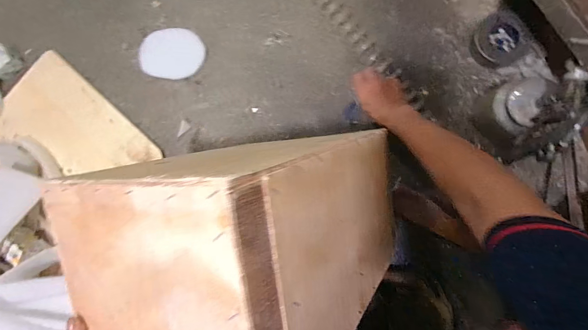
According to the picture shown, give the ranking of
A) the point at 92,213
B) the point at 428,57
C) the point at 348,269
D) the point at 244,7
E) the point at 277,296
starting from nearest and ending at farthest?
1. the point at 277,296
2. the point at 92,213
3. the point at 348,269
4. the point at 428,57
5. the point at 244,7

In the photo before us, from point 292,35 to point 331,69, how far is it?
0.123 m

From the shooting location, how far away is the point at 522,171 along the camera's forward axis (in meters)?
0.568

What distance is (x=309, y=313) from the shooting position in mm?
211

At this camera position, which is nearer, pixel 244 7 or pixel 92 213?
pixel 92 213

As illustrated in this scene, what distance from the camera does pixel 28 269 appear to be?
1.788ft

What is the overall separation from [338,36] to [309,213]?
1.742 feet

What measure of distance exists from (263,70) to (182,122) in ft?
0.752

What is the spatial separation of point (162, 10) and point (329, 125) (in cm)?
52.1

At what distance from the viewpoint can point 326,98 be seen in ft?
2.073

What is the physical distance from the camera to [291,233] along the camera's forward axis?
0.634 feet

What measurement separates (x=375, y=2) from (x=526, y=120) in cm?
39.7

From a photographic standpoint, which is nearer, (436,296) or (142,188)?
(142,188)

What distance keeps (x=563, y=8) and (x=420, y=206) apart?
39.0 cm

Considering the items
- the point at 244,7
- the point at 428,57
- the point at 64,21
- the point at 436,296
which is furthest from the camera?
the point at 64,21

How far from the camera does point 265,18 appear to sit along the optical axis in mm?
661

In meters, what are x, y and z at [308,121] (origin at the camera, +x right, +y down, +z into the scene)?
(0.035, -0.100, 0.638)

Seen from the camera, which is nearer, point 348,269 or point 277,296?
point 277,296

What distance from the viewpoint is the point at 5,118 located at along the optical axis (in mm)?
727

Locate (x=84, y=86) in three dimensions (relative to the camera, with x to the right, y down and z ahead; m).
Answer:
(-0.534, -0.201, 0.704)

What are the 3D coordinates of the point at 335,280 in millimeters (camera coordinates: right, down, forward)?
(39, 107, 255)

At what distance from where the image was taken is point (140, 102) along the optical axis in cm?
68.6

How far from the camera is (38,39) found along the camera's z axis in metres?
0.753
